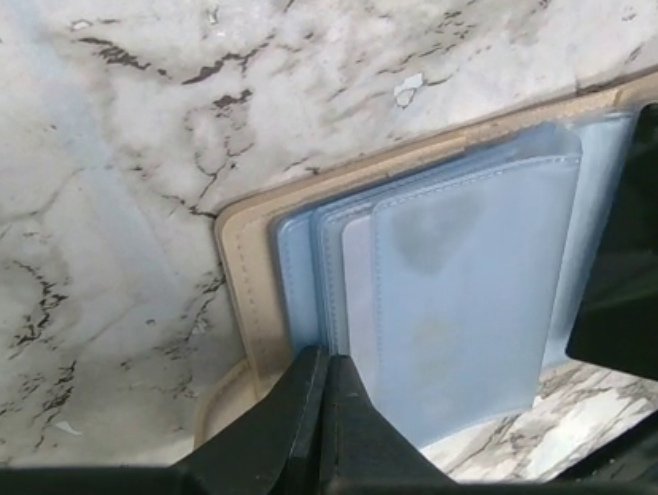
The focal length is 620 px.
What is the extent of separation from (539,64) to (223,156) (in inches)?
2.98

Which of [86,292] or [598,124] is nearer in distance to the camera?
[86,292]

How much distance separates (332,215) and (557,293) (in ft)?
0.291

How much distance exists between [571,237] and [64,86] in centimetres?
13.1

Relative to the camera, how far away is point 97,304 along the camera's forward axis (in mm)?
123

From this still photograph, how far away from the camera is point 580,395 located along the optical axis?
24.6cm

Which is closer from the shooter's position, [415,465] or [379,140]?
[415,465]

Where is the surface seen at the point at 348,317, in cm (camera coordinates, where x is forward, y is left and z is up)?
(14.3, -0.5, -1.6)

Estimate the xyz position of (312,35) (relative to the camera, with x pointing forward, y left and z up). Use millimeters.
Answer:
(114, 3, 38)

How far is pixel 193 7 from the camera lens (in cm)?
10.3

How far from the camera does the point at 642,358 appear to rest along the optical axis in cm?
18.5

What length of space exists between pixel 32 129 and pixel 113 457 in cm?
8.2

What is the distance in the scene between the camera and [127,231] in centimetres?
11.8

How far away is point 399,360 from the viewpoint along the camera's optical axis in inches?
6.22

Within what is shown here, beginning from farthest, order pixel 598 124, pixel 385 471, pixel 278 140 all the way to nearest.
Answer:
pixel 598 124 → pixel 278 140 → pixel 385 471

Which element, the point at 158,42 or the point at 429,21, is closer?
the point at 158,42

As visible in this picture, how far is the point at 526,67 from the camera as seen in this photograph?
0.141 m

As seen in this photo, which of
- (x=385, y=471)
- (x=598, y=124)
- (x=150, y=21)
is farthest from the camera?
(x=598, y=124)

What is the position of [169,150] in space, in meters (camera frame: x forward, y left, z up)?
(0.113, 0.028, 0.017)

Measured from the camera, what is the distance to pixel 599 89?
155 mm

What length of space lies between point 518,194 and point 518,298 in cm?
3.3

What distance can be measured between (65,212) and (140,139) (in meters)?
0.018

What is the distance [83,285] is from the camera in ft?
0.391
